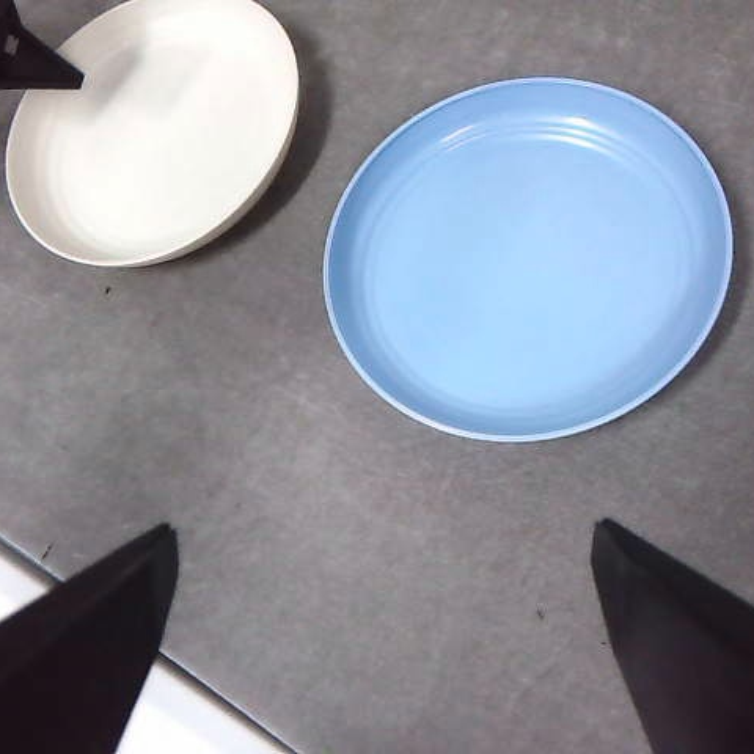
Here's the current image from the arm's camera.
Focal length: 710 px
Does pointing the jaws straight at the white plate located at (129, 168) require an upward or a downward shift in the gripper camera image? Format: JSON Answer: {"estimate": "up"}
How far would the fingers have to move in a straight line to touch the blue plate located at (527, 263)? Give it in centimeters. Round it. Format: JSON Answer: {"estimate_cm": 27}
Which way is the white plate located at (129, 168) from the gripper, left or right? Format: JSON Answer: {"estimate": "left"}
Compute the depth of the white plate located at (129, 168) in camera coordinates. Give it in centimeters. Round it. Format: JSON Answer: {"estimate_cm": 46}
